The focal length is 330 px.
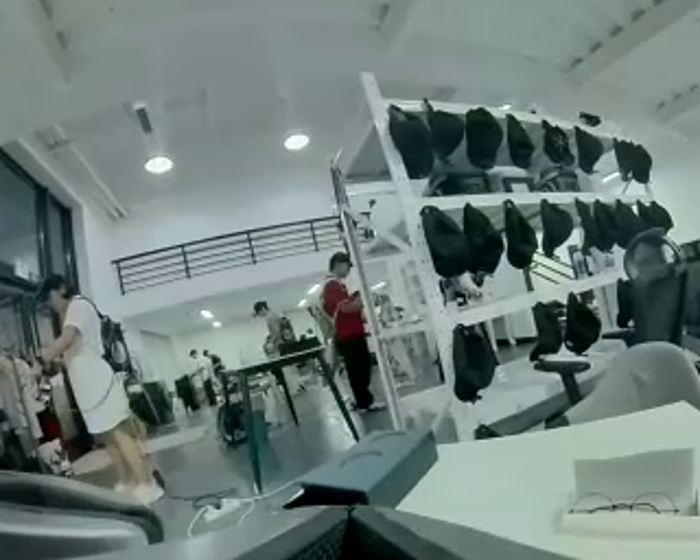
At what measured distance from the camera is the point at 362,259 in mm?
1687

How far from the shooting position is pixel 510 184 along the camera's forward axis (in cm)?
160.2

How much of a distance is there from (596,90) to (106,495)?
4301 millimetres

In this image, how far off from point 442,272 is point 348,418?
1.349m

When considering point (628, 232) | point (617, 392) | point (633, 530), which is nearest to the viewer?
point (633, 530)

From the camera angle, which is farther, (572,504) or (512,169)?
(512,169)

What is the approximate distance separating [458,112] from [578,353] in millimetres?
1145

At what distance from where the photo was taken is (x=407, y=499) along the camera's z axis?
47.0 centimetres

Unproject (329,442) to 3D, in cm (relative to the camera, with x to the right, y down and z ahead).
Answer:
(-16.3, 124.7, 233.6)

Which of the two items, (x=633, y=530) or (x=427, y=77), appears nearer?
(x=633, y=530)

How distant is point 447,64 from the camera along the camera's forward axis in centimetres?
248.0

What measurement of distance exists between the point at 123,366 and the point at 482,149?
96.72 inches

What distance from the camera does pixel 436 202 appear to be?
1.190 m

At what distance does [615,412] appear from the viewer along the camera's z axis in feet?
2.867

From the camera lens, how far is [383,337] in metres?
1.558

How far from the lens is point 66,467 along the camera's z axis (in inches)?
100.31

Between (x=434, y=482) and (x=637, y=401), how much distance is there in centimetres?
88.1

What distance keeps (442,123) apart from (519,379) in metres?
1.125

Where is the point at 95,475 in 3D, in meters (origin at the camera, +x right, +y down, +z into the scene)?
(-2.597, 1.843, 2.453)

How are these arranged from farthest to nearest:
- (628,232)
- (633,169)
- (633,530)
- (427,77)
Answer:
(427,77), (633,169), (628,232), (633,530)

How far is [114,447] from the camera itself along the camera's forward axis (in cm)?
183.3

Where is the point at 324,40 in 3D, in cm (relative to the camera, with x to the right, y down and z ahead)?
(-16.7, -163.9, 209.3)

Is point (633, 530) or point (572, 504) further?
point (572, 504)
